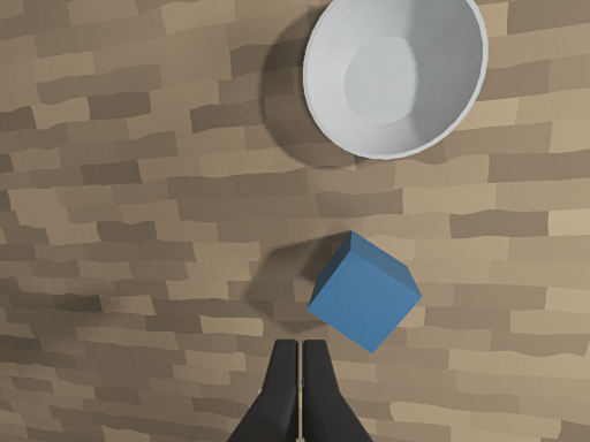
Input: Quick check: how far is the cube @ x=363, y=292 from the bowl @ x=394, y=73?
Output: Roughly 17.2 cm
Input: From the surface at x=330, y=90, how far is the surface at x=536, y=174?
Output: Roughly 17.4 cm
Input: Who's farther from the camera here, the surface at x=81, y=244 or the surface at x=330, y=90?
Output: The surface at x=81, y=244
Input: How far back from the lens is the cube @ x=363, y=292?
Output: Roughly 20.4 cm
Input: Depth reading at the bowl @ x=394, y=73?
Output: Roughly 21.9 cm
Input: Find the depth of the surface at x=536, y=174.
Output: Roughly 21.8 cm
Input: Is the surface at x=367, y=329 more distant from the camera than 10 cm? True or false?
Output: True
